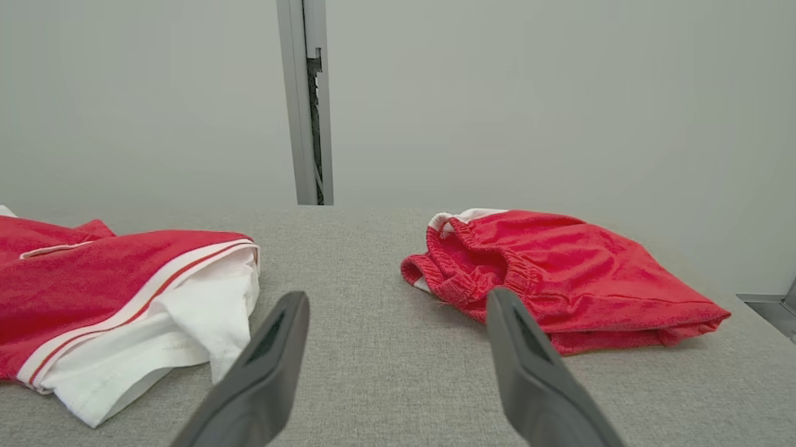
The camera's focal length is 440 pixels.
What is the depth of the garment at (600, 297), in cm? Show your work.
Actual span ≈ 18.8 cm
Edge pixels: (427, 229), (694, 335)
Span in pixels = √((694 - 427)² + (335 - 229)²) = 287 px
Distance from the camera = focal length · actual span / span in pixels = 440 · 18.8 / 287 = 28.8 cm
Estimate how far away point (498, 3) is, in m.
0.536
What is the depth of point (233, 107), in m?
0.570
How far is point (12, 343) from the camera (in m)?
0.237
